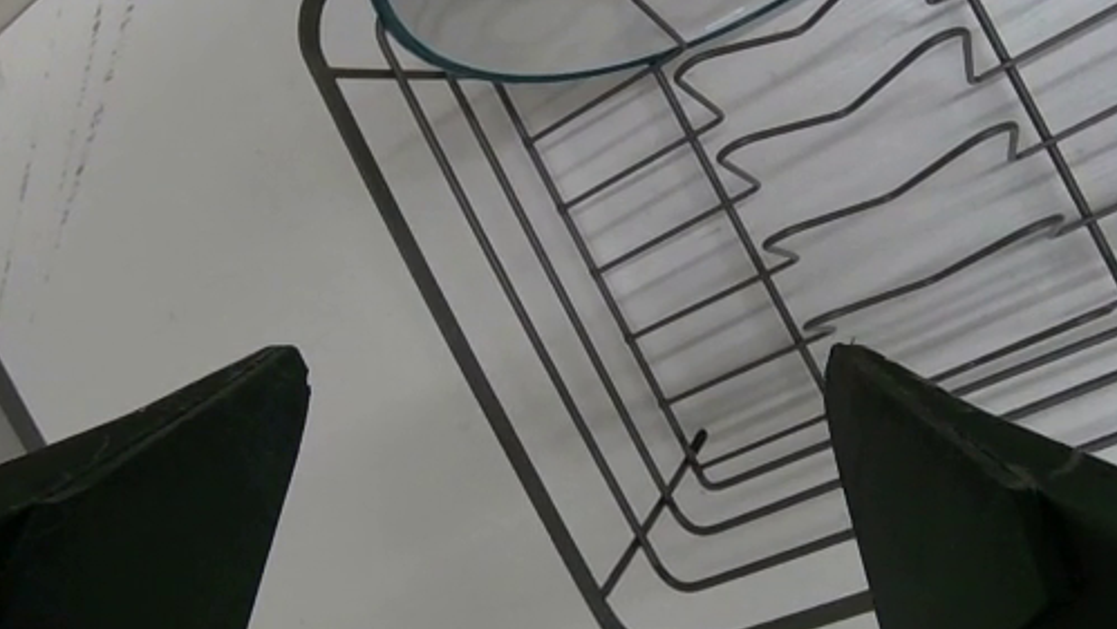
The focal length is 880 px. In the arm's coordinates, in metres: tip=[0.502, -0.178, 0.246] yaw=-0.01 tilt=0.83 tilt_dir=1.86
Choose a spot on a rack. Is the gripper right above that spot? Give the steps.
Rack: pixel (1001, 164)
Spot straight below the gripper: (743, 252)
Offset right in the picture ≈ 0.097 m
Offset up in the picture ≈ 0.035 m
Picture right, in the arm's axes = (cos(yaw), sin(yaw)) = (cos(-0.01), sin(-0.01)) = (1.000, -0.010)
Picture up, in the arm's axes = (-sin(yaw), cos(yaw)) = (0.010, 1.000)
Move = offset right · picture right + offset up · picture up = 0.097 · (1.000, -0.010) + 0.035 · (0.010, 1.000) = (0.097, 0.034) m
New position = tip + move = (0.502, -0.178) + (0.097, 0.034) = (0.599, -0.144) m
Length of the move = √(0.097² + 0.034²) = 0.103 m
Lined up (within 0.02 m)? 0.103 ≥ 0.02, so no
